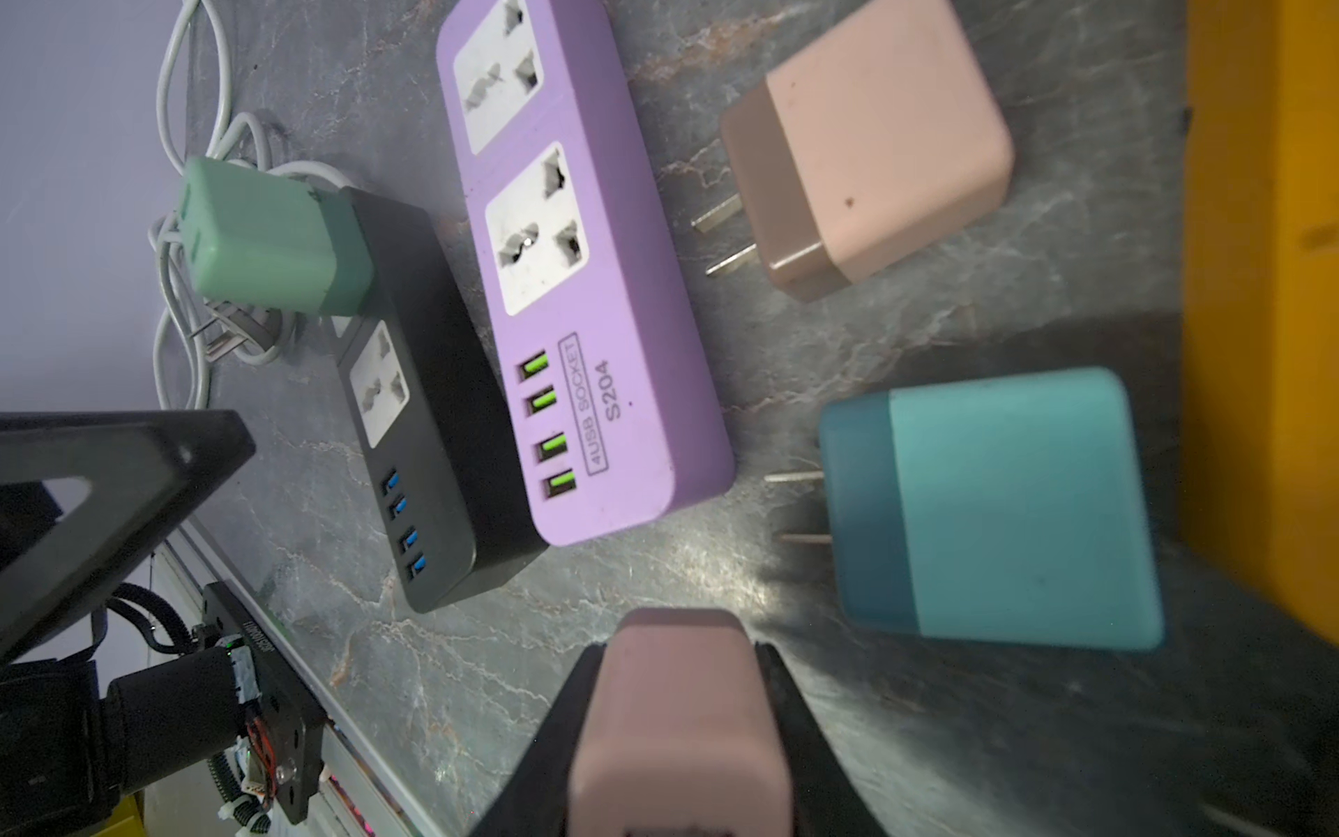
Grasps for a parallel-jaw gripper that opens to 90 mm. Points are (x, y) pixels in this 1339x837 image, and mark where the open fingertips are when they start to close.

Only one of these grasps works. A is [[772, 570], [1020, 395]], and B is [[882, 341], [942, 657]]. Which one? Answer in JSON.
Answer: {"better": "B", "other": "finger_hits_object"}

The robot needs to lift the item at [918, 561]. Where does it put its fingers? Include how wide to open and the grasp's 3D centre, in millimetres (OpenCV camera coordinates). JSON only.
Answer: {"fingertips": [[817, 593], [1172, 352]], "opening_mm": 78, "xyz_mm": [58, 17, 95]}

